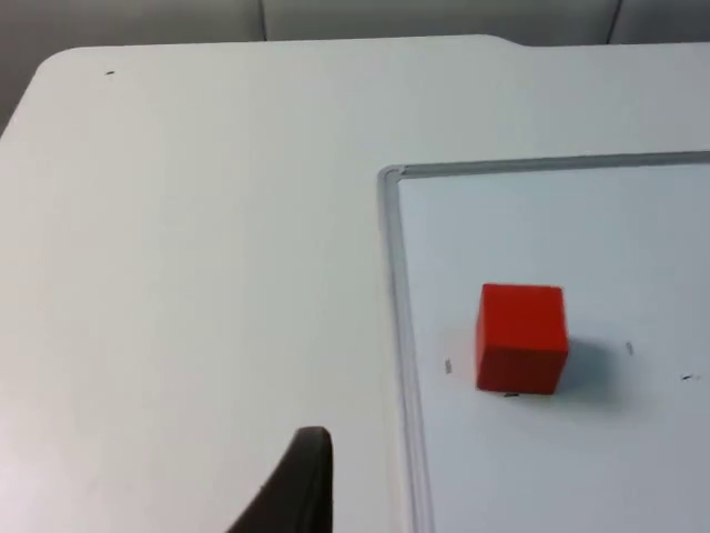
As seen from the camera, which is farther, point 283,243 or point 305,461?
point 283,243

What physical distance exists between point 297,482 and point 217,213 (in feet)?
1.59

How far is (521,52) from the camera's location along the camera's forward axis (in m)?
0.72

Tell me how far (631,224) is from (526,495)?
0.25 meters

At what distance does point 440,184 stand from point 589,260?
137 mm

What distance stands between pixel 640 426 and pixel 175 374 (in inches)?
11.71

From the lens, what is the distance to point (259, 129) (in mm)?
635

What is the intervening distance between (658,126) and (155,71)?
19.39 inches

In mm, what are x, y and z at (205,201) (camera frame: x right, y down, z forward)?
(-127, -64, 568)

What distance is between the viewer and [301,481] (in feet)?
0.30

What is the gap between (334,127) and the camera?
25.03 inches

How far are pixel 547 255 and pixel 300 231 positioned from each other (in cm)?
19.3

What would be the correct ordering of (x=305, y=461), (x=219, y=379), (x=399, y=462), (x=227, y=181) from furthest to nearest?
(x=227, y=181) → (x=219, y=379) → (x=399, y=462) → (x=305, y=461)

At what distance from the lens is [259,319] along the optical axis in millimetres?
484

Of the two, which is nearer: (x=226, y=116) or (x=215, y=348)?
(x=215, y=348)

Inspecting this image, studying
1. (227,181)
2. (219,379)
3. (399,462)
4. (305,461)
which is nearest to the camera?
(305,461)

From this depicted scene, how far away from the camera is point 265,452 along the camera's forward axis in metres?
0.41

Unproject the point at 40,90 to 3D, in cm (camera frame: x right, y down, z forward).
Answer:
(-31.5, -18.6, 68.0)

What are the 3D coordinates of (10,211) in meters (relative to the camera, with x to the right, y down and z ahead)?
(-0.285, -0.055, 0.562)

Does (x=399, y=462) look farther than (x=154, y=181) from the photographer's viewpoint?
No

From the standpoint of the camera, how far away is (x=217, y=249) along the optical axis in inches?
20.90

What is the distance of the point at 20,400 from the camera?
1.451 feet

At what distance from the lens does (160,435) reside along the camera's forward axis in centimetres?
42.4
